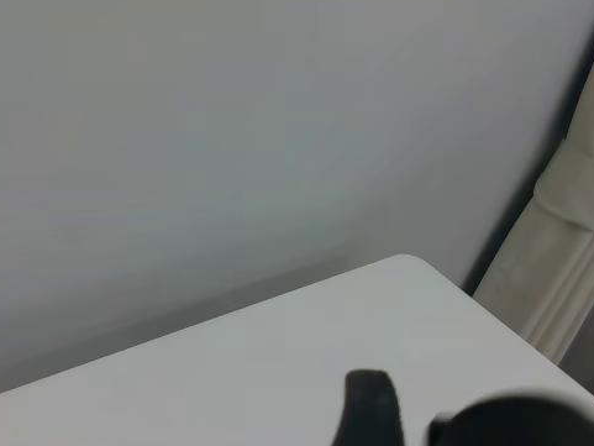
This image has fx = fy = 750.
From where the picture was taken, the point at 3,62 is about 0.51 meters away.
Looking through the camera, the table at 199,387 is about 0.64 meters away.
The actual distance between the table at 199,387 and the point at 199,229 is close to 0.17 meters.
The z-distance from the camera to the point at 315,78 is 0.72 meters.
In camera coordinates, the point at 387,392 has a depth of 0.12 meters.
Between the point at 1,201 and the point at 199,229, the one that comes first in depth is the point at 1,201.
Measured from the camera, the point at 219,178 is 0.71 meters away.
